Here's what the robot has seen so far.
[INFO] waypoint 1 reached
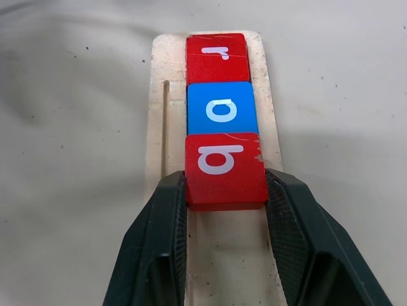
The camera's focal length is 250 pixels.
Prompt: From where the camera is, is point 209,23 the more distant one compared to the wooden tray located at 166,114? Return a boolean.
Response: True

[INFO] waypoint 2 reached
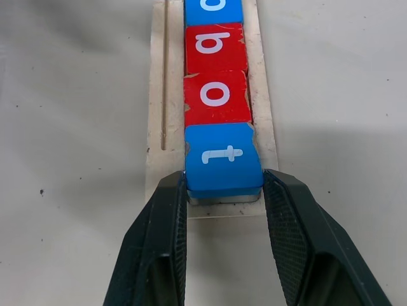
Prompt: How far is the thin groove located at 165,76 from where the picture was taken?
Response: Close to 13.0 centimeters.

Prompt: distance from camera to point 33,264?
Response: Depth: 10.9 centimeters.

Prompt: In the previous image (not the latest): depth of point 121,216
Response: About 10.9 centimeters from the camera.

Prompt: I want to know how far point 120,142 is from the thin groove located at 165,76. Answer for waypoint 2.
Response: That's roughly 4.1 centimeters.

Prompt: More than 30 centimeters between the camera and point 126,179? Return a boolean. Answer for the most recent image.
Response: False

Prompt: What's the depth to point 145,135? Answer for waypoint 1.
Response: That's 12.5 centimeters.

